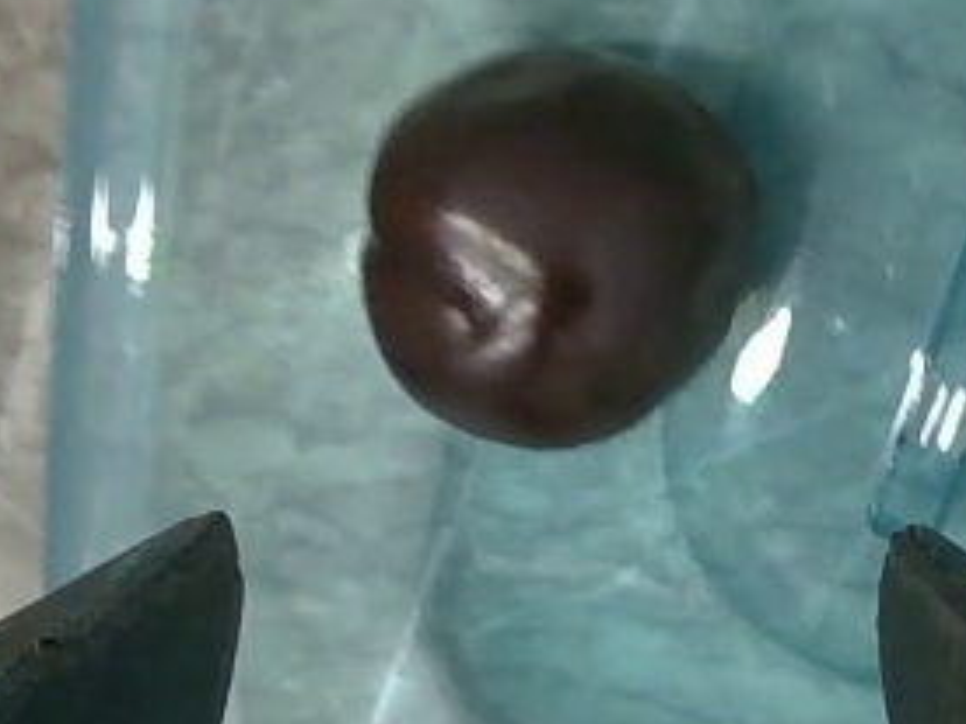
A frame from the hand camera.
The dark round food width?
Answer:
5.8 centimeters or so.
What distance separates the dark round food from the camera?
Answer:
Looks like 20.0 centimeters.
